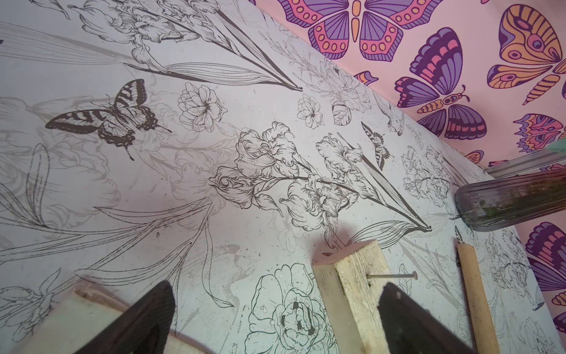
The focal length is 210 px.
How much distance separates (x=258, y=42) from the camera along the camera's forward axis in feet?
1.142

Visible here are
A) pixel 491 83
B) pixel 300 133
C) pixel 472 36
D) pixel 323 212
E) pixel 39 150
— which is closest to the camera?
pixel 39 150

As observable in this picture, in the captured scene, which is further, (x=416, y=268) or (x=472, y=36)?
(x=472, y=36)

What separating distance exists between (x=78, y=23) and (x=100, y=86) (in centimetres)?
7.5

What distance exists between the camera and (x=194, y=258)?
19.1cm

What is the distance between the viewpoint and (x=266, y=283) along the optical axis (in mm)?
215

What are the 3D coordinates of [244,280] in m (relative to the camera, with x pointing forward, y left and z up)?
(0.206, 0.038, -0.095)

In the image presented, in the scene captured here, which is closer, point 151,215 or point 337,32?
point 151,215

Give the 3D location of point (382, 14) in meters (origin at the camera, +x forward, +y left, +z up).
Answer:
(0.404, -0.191, 0.292)

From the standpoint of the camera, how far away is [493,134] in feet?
2.040

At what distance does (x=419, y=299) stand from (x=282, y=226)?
251mm

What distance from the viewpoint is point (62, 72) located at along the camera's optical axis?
0.189 m

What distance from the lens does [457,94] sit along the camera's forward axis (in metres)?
0.530

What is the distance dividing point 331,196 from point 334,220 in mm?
32

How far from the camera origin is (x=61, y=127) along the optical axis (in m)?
0.174

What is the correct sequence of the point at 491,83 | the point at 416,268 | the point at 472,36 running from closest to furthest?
1. the point at 416,268
2. the point at 472,36
3. the point at 491,83

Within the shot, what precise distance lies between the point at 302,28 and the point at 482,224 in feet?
1.825

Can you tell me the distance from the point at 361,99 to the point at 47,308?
0.512m

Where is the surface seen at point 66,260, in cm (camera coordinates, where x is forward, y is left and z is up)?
(14.9, 15.7, -5.7)

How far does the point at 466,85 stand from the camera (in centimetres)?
50.6

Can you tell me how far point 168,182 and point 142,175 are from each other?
0.88 inches

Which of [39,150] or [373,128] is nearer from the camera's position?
[39,150]

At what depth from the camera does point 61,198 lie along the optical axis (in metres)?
0.159
